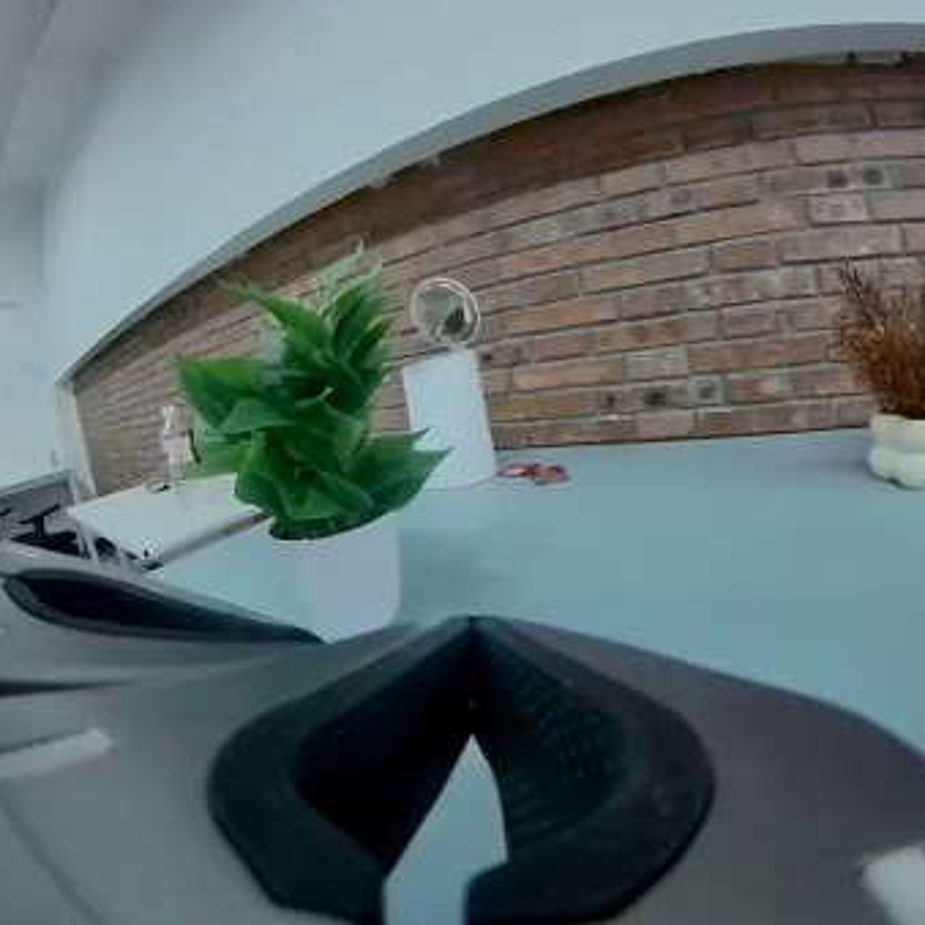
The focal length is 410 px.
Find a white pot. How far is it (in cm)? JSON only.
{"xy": [345, 582], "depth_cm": 28.0}
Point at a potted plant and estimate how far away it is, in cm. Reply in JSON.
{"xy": [285, 416], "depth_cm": 24.5}
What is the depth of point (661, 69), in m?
0.531
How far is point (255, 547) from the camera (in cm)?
51.5
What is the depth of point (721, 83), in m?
0.545
